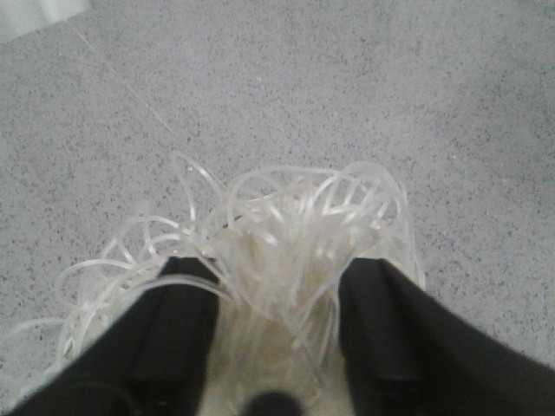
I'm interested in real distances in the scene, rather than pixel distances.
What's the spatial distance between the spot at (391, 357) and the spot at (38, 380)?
206mm
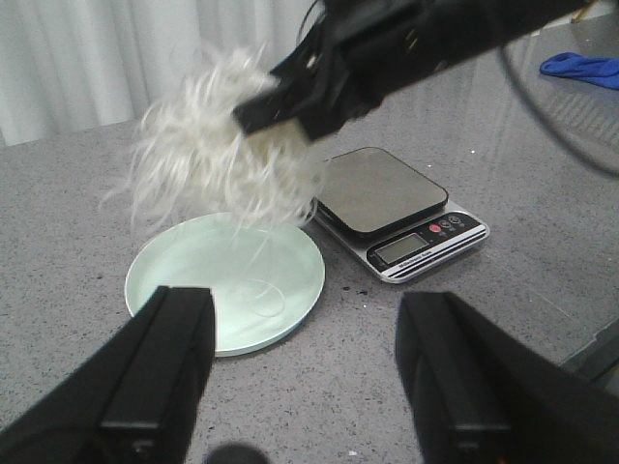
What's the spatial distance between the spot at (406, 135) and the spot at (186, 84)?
461mm
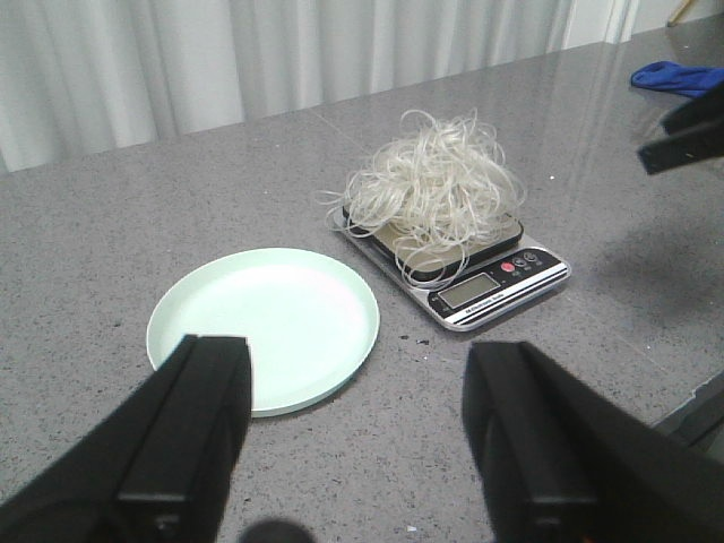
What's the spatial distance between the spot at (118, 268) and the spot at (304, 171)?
253mm
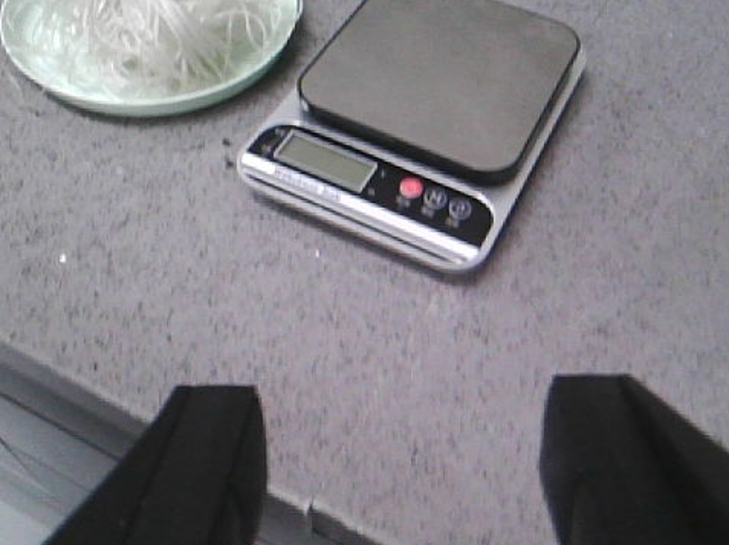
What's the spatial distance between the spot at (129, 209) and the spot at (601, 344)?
259mm
